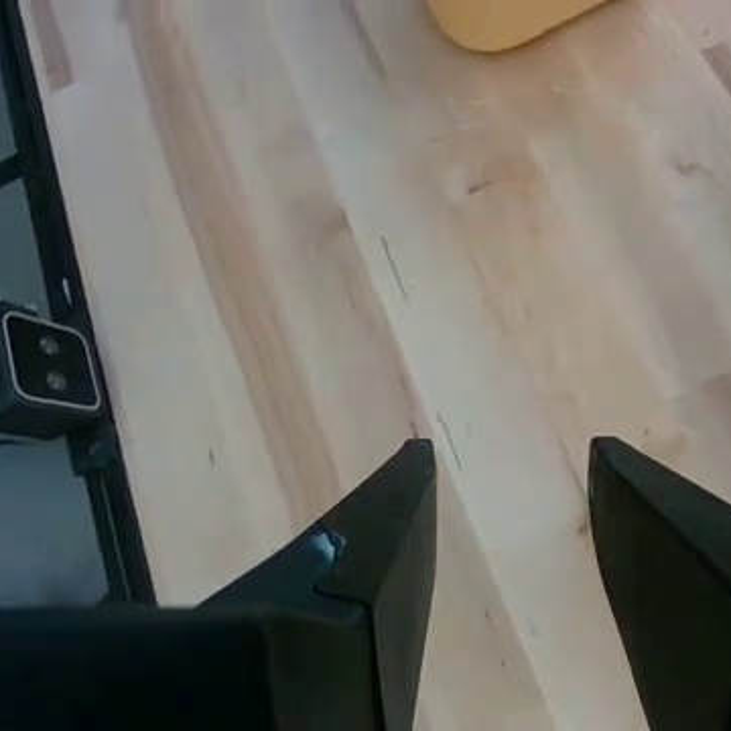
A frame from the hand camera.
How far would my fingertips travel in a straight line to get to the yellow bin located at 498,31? 25.0 cm
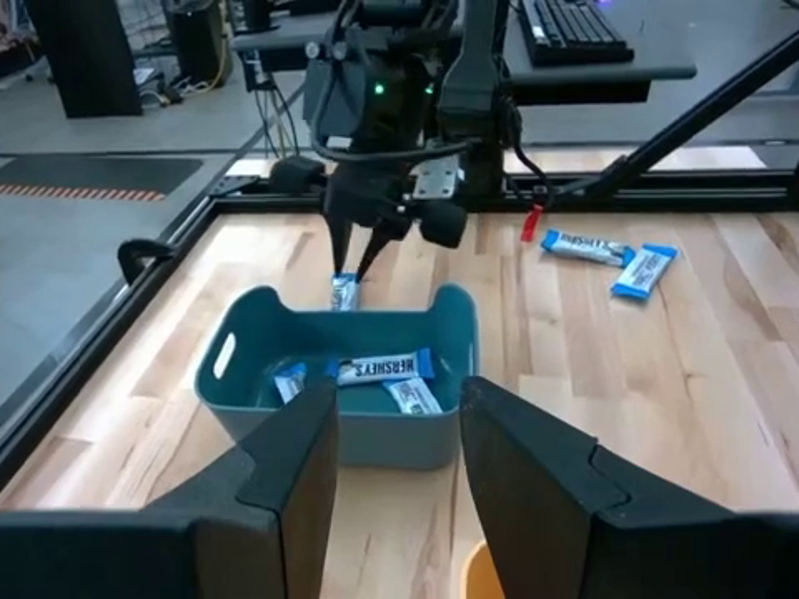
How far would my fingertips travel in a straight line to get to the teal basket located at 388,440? 26.9 cm
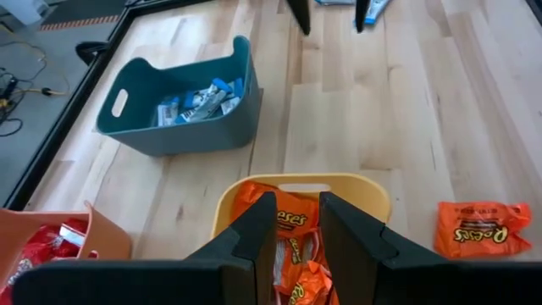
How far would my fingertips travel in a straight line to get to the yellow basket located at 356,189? 13.5 cm
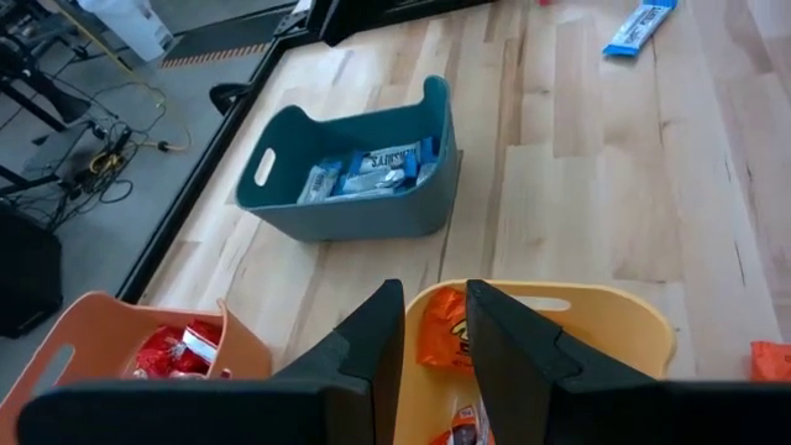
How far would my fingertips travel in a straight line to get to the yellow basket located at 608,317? 16.0 cm
